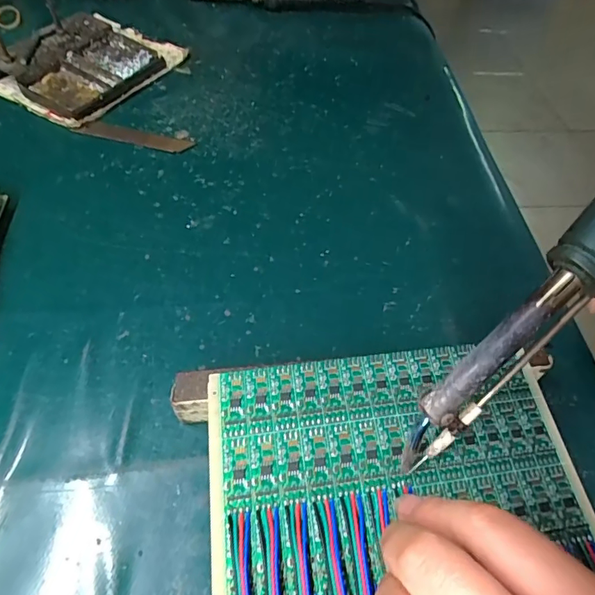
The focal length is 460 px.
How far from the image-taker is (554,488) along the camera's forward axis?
20.7 centimetres

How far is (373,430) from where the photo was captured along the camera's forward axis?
0.22 metres

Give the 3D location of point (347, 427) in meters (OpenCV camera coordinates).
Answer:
(0.024, 0.061, 0.220)

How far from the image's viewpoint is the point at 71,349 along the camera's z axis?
0.27m

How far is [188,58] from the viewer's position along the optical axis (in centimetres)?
45.8

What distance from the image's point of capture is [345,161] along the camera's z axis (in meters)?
0.38

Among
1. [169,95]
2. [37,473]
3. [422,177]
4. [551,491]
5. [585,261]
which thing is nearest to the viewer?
[585,261]

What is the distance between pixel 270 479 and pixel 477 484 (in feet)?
0.31

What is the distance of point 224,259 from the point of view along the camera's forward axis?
0.32 meters

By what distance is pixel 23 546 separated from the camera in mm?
218

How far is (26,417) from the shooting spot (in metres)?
0.25

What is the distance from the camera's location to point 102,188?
0.35m

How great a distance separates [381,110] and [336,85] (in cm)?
5.7

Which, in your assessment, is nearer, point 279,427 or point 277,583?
point 277,583

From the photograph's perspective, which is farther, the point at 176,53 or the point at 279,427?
the point at 176,53

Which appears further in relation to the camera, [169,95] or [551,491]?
[169,95]

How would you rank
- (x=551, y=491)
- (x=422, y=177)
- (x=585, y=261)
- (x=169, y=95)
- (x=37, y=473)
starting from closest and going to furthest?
(x=585, y=261), (x=551, y=491), (x=37, y=473), (x=422, y=177), (x=169, y=95)

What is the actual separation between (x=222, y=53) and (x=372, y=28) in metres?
0.18

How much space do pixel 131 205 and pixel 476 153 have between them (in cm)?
29.0

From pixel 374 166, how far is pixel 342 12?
0.902 feet

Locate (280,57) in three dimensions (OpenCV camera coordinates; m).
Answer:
(-0.017, -0.248, 0.469)

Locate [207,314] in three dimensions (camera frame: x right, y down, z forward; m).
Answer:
(-0.055, 0.010, 0.290)

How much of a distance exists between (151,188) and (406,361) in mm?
232
